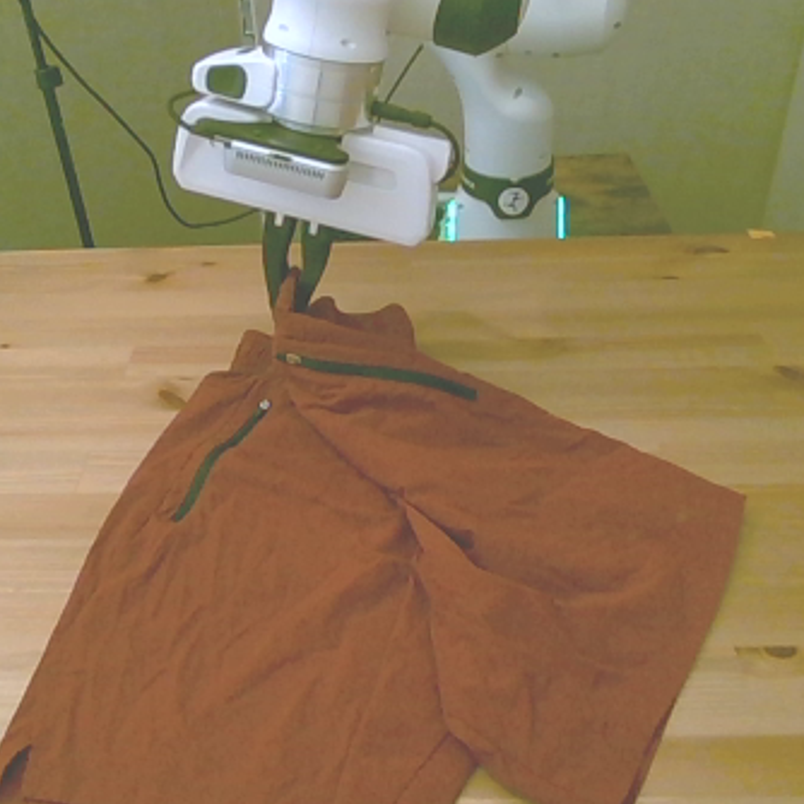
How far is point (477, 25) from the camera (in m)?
0.677
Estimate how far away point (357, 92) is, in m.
0.648
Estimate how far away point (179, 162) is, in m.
0.710
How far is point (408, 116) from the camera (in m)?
0.668
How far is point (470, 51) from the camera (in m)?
0.703
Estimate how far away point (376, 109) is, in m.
0.670
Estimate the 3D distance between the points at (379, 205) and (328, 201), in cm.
3.8
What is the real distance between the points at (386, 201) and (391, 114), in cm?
6.2
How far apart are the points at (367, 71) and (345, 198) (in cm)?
9.5
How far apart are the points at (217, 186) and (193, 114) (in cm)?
5.7
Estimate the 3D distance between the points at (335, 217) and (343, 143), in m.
0.057
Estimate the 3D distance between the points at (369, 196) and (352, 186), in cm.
1.4
